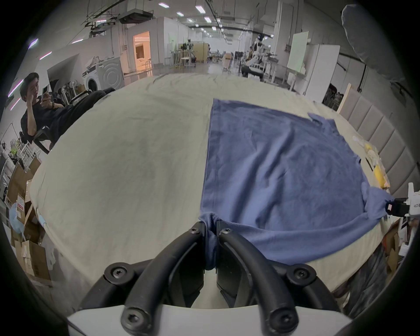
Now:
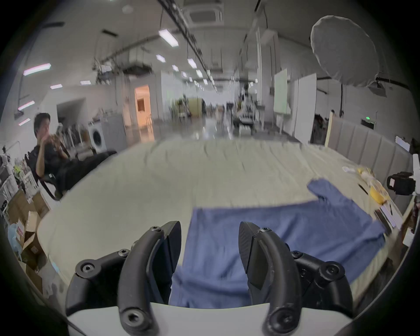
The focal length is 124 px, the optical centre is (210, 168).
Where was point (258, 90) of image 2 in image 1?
[272, 45]
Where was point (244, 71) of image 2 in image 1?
[260, 23]
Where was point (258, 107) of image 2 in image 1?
[270, 58]
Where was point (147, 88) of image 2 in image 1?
[148, 35]
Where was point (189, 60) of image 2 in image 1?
[198, 7]
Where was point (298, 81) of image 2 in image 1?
[318, 46]
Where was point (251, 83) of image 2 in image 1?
[265, 37]
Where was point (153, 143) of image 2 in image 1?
[155, 77]
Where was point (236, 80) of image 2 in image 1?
[249, 31]
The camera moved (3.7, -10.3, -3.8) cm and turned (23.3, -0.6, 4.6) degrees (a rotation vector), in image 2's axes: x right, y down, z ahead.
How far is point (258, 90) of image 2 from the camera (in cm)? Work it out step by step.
Match in image 1: (272, 45)
Lens distortion: too large to triangulate
Estimated depth: about 493.7 cm
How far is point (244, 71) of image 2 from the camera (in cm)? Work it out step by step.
Match in image 1: (260, 23)
Lens distortion: too large to triangulate
Estimated depth: about 563.5 cm
